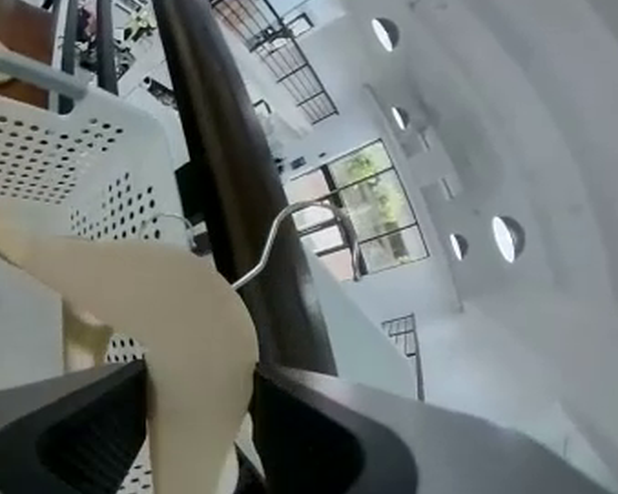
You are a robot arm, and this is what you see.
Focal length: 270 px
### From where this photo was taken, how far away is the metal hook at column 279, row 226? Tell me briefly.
Its depth is about 24.7 cm.

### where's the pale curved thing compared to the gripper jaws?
it's held between the two gripper jaws.

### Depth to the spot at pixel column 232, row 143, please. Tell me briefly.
24.6 cm, roughly.

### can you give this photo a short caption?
gripper holding a hanger near a white basket

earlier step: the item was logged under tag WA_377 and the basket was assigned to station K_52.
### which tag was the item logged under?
WA_377

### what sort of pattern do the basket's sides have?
rows of small holes

